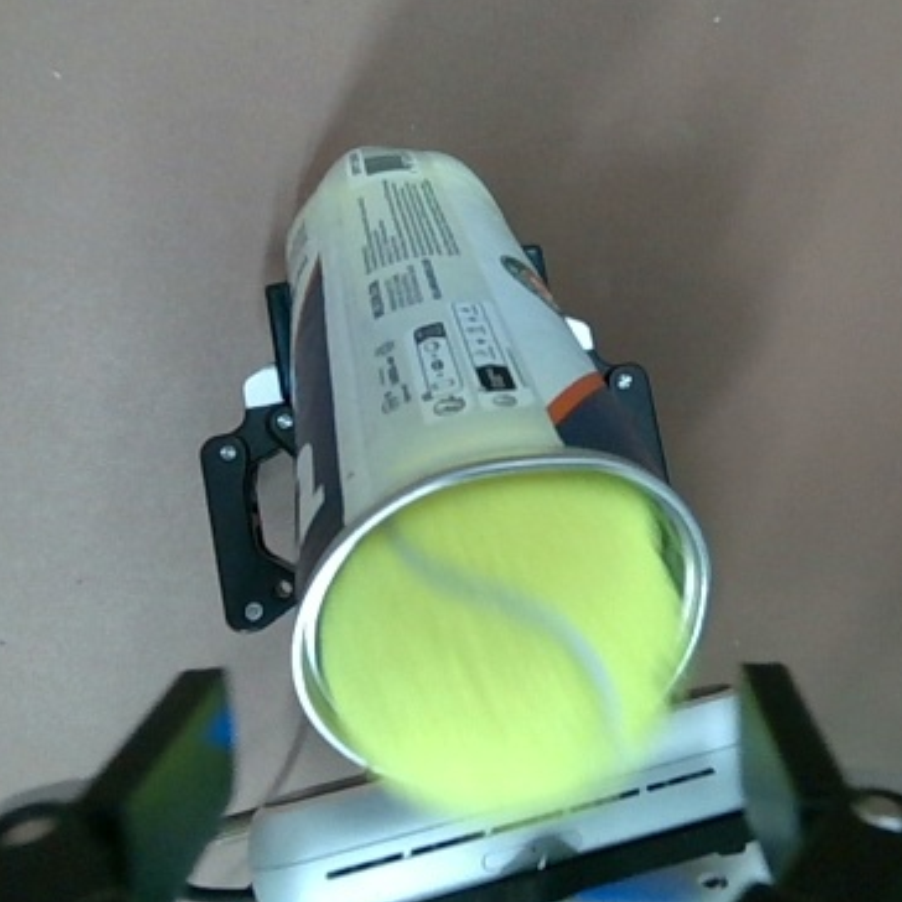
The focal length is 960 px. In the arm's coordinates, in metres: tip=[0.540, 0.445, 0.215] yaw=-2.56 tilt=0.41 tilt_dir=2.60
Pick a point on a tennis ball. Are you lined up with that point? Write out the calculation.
Tennis ball: pixel (501, 648)
Going straight down, the gripper lands at: (485, 689)
Gap right in the picture ≈ 0.003 m
Gap up in the picture ≈ 0.014 m
Picture right, in the arm's axes = (cos(yaw), sin(yaw)) = (cos(-2.56), sin(-2.56)) = (-0.836, -0.549)
Picture up, in the arm's axes = (-sin(yaw), cos(yaw)) = (0.549, -0.836)
Move = gap right × picture right + gap up × picture up = 0.003 × (-0.836, -0.549) + 0.014 × (0.549, -0.836) = (0.005, -0.013) m
Goal = tip + move = (0.540, 0.445) + (0.005, -0.013) = (0.545, 0.432) m
Length of the move = √(0.005² + (-0.013)²) = 0.014 m
Lined up (within 0.02 m)? 0.014 < 0.02, so yes
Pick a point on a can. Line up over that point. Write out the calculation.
Can: pixel (439, 372)
Going straight down, the gripper lands at: (485, 689)
Gap right in the picture ≈ -0.001 m
Gap up in the picture ≈ 0.042 m
Picture right, in the arm's axes = (cos(yaw), sin(yaw)) = (cos(-2.56), sin(-2.56)) = (-0.836, -0.549)
Picture up, in the arm's axes = (-sin(yaw), cos(yaw)) = (0.549, -0.836)
Move = gap right × picture right + gap up × picture up = -0.001 × (-0.836, -0.549) + 0.042 × (0.549, -0.836) = (0.024, -0.035) m
Goal = tip + move = (0.540, 0.445) + (0.024, -0.035) = (0.564, 0.410) m
Length of the move = √(0.024² + (-0.035)²) = 0.042 m
Already lined up (within 0.02 m)? 0.042 ≥ 0.02, so no
